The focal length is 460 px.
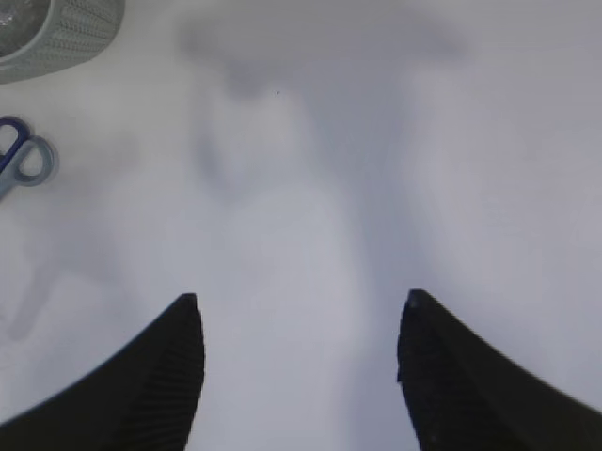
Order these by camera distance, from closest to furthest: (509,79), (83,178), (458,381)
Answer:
(458,381) → (509,79) → (83,178)

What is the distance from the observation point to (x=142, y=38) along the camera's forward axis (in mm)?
304

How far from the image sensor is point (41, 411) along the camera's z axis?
70 mm

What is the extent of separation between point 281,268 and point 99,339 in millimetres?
147

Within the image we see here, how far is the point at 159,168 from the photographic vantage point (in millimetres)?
317

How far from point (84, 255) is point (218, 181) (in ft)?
0.370

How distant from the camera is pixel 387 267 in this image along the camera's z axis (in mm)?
314

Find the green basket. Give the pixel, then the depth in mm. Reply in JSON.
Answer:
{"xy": [57, 34], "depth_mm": 230}

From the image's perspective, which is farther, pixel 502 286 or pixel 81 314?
pixel 81 314

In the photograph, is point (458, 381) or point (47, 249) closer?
point (458, 381)

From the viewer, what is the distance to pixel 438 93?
0.965 feet

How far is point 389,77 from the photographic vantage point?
29.5 centimetres

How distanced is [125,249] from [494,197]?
25.4 cm

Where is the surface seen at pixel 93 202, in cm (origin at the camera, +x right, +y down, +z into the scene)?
(-14.7, -0.4, 32.5)

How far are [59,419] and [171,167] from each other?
10.31 inches

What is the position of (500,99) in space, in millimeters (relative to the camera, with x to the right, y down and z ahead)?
(124, -68, 292)

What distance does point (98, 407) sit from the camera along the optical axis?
71 millimetres

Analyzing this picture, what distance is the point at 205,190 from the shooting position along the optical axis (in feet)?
1.040
